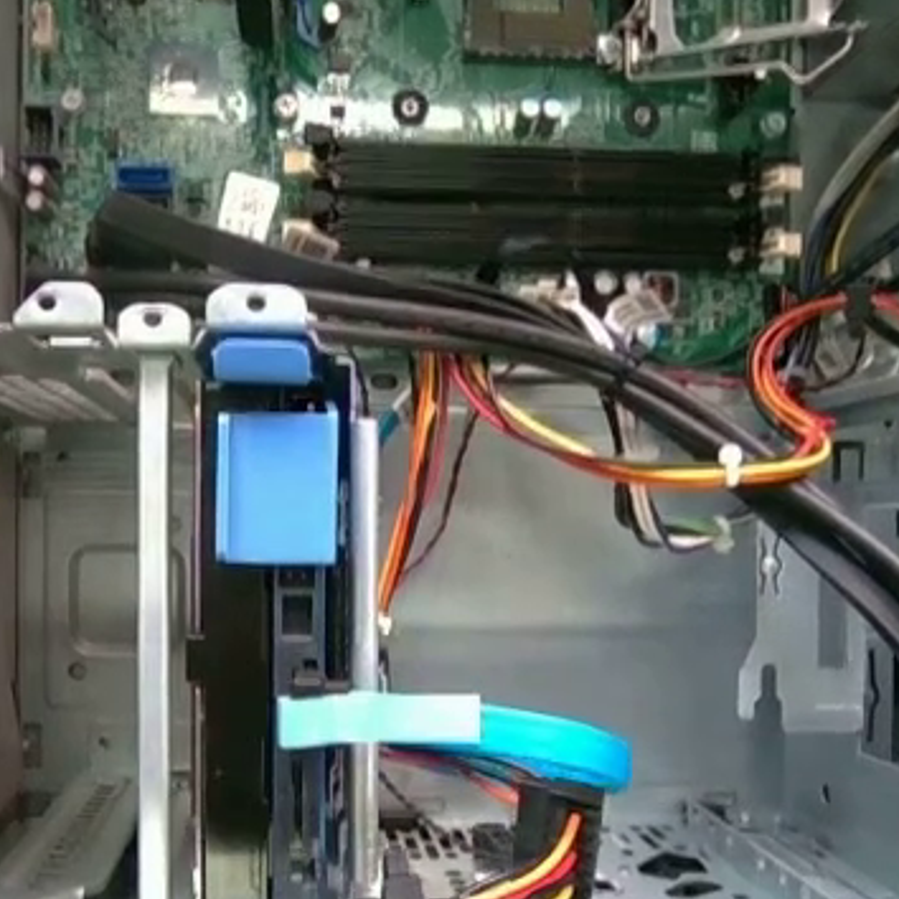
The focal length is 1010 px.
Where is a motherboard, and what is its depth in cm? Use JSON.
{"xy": [389, 95], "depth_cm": 31.5}
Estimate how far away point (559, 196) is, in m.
0.314
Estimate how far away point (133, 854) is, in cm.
24.8
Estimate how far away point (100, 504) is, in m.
0.327
